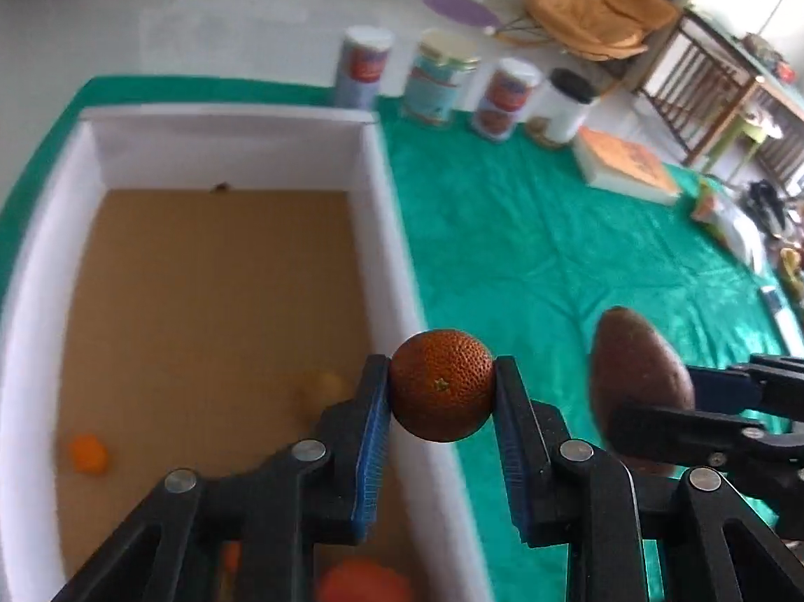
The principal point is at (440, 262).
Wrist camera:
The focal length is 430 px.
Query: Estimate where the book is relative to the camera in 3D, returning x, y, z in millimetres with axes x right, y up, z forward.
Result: 286, 151, 657
